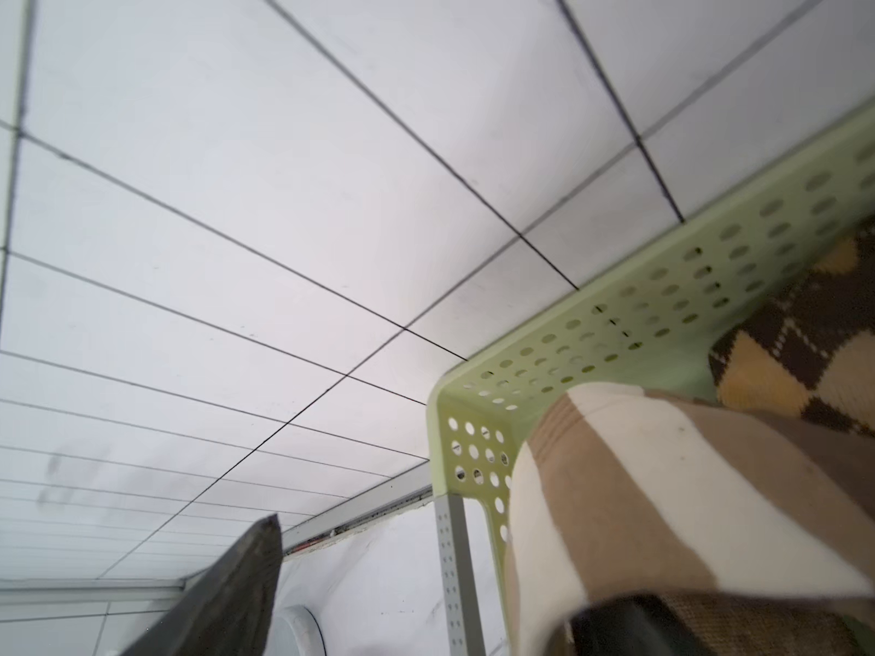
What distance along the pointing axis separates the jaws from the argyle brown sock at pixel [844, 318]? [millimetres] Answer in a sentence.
Depth-wise, along the approach, the argyle brown sock at pixel [844, 318] lies in front of the fingers by 68 mm.
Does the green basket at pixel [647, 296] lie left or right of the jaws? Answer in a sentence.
Measured against the claw, the green basket at pixel [647, 296] lies right.
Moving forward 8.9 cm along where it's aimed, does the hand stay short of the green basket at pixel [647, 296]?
yes
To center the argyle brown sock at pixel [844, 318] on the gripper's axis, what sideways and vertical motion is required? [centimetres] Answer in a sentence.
Aligning the claw with the argyle brown sock at pixel [844, 318] in the end effector's frame takes 16.6 cm to the right and 2.7 cm up.
